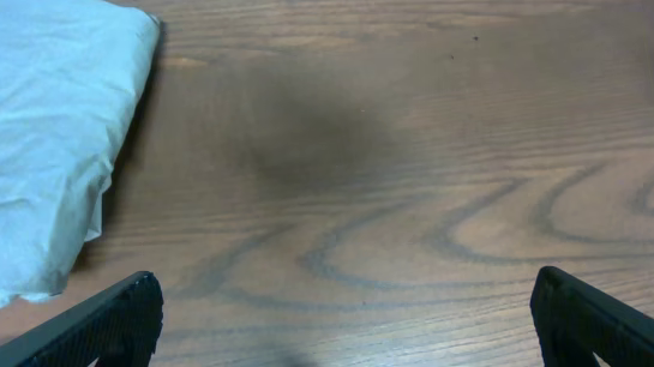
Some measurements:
fingertip-to-white cloth at pixel column 52, row 47 displacement (inches): 9.9 left, 0.2 up and 10.7 forward
